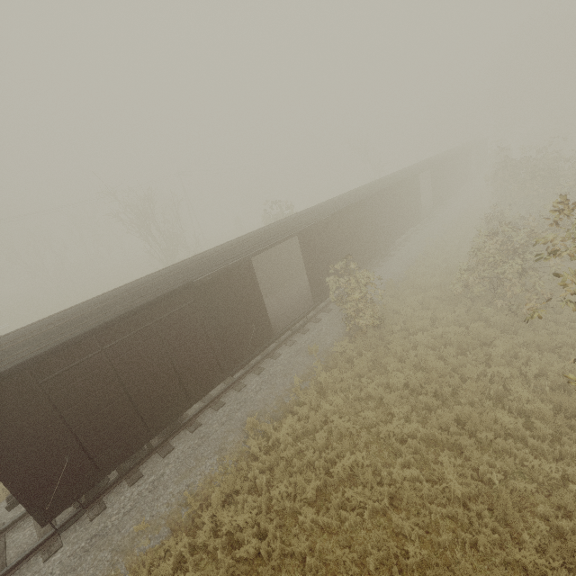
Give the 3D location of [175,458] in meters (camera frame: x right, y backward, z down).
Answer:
(-3.47, -8.85, 5.24)

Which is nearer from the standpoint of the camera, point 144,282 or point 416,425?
point 416,425

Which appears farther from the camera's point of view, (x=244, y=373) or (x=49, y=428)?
(x=244, y=373)

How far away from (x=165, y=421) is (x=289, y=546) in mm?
4570

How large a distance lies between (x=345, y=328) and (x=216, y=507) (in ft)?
27.9

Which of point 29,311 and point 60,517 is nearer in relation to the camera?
point 60,517

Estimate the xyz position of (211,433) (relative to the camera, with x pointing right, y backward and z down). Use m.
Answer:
(-2.52, -9.54, 4.81)

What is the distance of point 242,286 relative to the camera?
10.2 metres

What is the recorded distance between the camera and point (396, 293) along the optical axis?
633 inches

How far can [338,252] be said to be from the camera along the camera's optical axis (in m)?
14.6

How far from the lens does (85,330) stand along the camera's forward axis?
6871 millimetres

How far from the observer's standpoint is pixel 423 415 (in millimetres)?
8781

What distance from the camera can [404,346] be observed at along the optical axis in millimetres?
11633

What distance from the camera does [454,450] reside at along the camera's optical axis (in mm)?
7645

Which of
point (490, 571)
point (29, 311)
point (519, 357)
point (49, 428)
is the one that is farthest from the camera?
point (29, 311)

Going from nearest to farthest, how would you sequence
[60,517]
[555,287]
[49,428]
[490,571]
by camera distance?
[490,571], [49,428], [60,517], [555,287]

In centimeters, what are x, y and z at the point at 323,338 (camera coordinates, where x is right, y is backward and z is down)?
(162, -1312, 232)

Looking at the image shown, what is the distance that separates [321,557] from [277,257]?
1248cm

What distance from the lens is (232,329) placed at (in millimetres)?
10000

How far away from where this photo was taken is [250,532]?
6.74 meters

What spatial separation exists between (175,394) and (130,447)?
1.65m

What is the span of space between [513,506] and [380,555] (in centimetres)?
294
